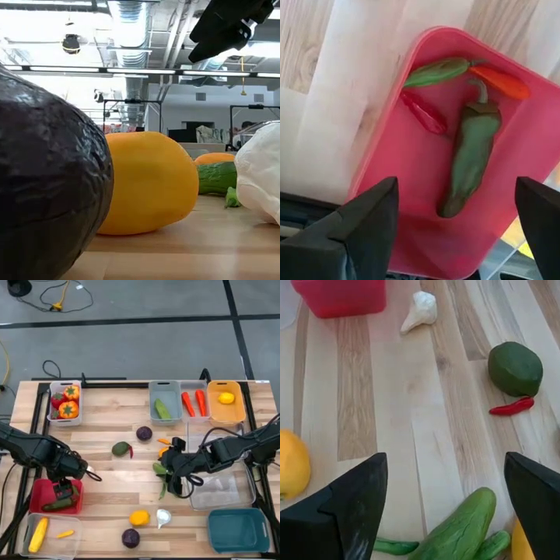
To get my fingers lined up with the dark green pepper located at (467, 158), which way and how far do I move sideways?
1.8 cm right
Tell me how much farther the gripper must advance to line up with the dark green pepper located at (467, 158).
approx. 10.3 cm
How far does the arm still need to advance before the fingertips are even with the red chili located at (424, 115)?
approx. 11.6 cm
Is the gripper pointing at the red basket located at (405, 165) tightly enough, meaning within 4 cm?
no
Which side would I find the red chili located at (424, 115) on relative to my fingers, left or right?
left
